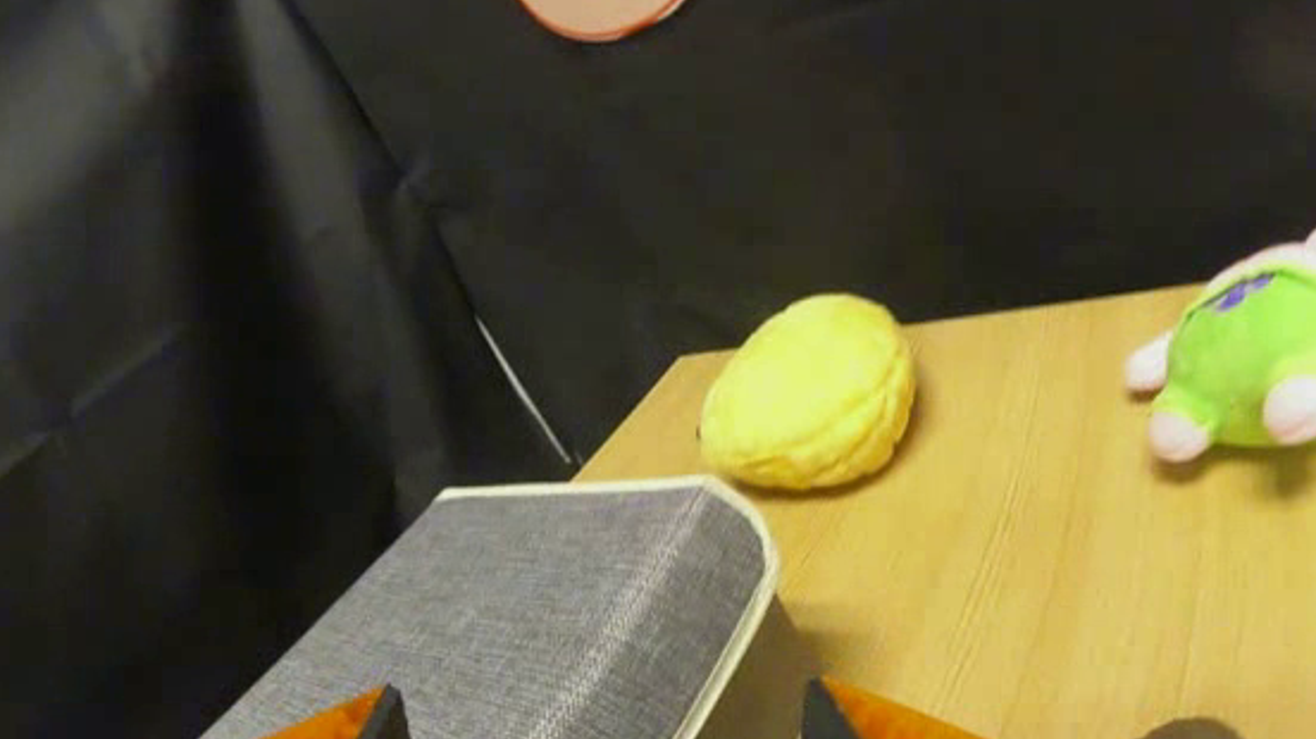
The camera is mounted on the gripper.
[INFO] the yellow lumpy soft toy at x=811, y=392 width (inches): 6.1
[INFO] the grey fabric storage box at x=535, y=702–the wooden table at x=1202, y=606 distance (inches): 13.2
